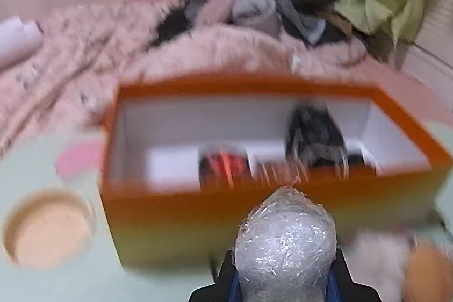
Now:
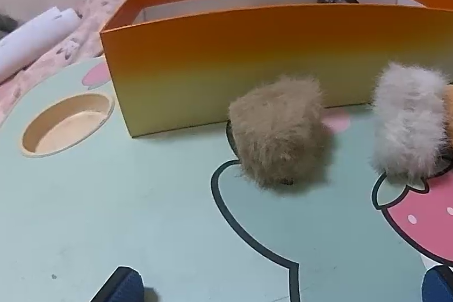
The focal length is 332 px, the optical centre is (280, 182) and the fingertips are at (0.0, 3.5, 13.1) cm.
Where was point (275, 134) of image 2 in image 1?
out of view
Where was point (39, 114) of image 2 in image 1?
[15, 204]
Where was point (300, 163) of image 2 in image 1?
out of view
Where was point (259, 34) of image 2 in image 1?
[248, 203]
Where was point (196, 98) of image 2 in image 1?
[186, 244]
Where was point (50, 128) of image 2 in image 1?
[27, 224]
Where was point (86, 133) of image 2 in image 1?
[70, 250]
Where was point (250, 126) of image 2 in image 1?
out of view
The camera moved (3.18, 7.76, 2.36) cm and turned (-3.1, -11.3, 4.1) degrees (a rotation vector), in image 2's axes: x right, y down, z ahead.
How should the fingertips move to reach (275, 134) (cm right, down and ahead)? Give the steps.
Same point in image 1: out of view, so can't triangulate
Estimated depth ≈ 14.3 cm
Right of the camera = (x - centre x) * depth / focal length = (275 - 280) * 14.3 / 332 = -0.2 cm
Down from the camera = (y - centre y) * depth / focal length = (134 - 182) * 14.3 / 332 = -2.1 cm
From the fingertips = (right, down, depth) - fingertips = (-0.2, -2.1, 14.3) - (0.0, 3.5, 13.1) = (-0.2, -5.6, 1.2) cm
Between the fingers? no
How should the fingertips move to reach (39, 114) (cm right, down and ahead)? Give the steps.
Same point in image 1: (15, 204)
Lens distortion: too large to triangulate
Estimated depth ≈ 20.6 cm
Right of the camera ≈ -18.9 cm
Down from the camera ≈ -5.4 cm
From the fingertips = (right, down, depth) - fingertips = (-18.9, -5.4, 20.6) - (0.0, 3.5, 13.1) = (-18.9, -8.9, 7.5) cm
Between the fingers? no
